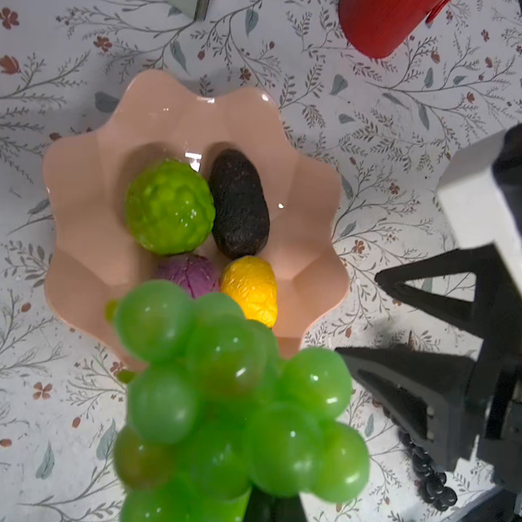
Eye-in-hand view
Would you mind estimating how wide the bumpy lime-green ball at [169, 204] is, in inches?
2.6 in

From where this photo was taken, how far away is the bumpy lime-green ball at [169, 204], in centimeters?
26.9 cm

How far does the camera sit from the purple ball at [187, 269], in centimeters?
28.2 cm

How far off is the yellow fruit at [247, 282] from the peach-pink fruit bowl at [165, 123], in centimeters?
14.7 cm

